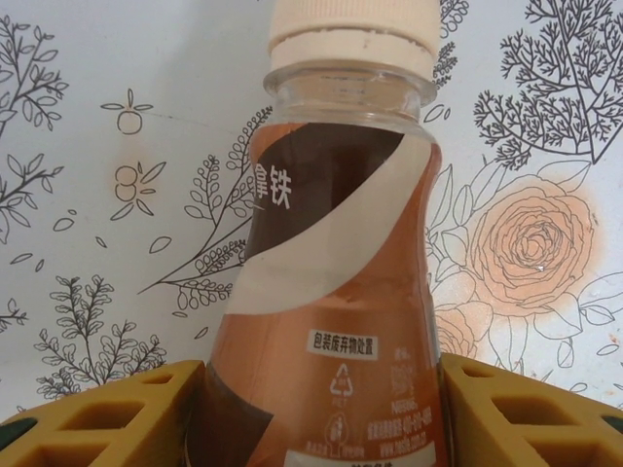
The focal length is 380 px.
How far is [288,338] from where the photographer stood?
0.065m

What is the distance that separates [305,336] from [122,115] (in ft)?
0.221

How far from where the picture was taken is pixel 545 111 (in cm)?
10.1

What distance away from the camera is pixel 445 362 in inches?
3.32

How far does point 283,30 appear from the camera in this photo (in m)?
0.068

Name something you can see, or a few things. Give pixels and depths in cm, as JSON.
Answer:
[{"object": "brown bottle", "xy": [330, 292], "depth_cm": 6.5}]

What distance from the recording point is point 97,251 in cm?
9.7

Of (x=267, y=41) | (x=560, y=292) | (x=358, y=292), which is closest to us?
(x=358, y=292)

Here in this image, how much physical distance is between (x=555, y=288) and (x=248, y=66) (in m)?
0.108

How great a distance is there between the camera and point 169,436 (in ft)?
0.241

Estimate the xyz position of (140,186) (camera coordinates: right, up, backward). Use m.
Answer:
(-0.041, 0.012, -0.094)

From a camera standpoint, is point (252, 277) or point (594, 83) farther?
point (594, 83)

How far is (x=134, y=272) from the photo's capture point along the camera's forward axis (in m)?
0.100

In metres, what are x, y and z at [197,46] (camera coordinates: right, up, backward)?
(-0.025, 0.043, -0.088)

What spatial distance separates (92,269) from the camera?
9.8cm

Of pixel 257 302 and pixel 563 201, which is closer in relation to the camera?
pixel 257 302

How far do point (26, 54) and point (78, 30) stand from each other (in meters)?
0.013

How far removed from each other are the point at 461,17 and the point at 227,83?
0.059 metres
